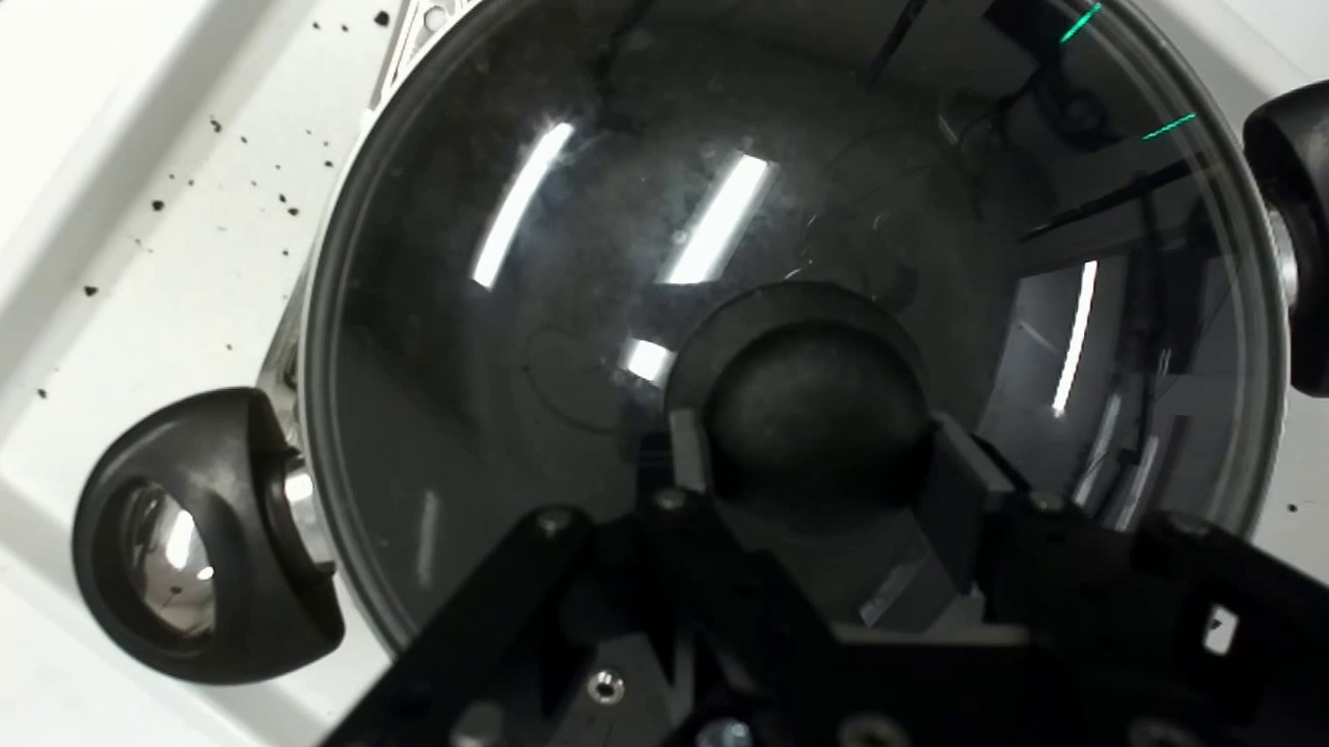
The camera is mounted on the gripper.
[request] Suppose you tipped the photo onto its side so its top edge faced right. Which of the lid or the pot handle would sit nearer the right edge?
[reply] The lid
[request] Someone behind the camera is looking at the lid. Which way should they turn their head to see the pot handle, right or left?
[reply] Left
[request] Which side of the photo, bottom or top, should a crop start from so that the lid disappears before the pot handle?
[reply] Top
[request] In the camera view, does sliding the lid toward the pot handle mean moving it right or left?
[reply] Left
